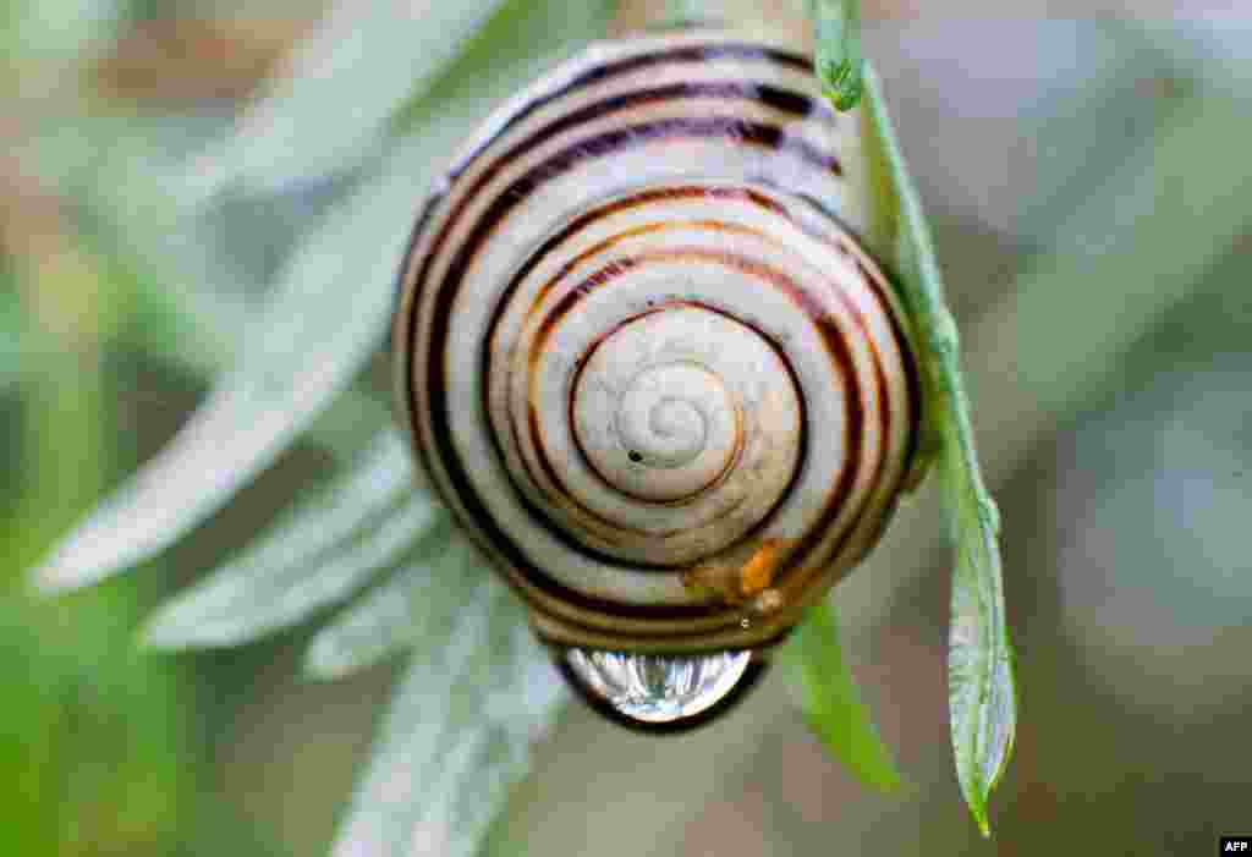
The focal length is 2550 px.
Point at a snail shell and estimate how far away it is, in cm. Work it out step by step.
Location: (659, 346)
Edges: (638, 42), (679, 652)
Apparent span = √((679 − 638)² + (652 − 42)²) = 611 px
Actual span ≈ 2.1 cm
Distance = focal length × actual span ÷ apparent span = 2550 × 2.1 ÷ 611 = 8.8 cm
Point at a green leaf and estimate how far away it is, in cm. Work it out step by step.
Location: (957, 473)
Edges: (871, 72), (989, 829)
Apparent span = √((989 − 871)² + (829 − 72)²) = 766 px
Actual span ≈ 2.4 cm
Distance = focal length × actual span ÷ apparent span = 2550 × 2.4 ÷ 766 = 8.0 cm
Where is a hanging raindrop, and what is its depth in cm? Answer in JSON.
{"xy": [660, 684], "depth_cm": 9.1}
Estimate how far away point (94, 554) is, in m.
0.103
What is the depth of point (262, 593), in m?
0.100
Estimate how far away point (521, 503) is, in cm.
9.0
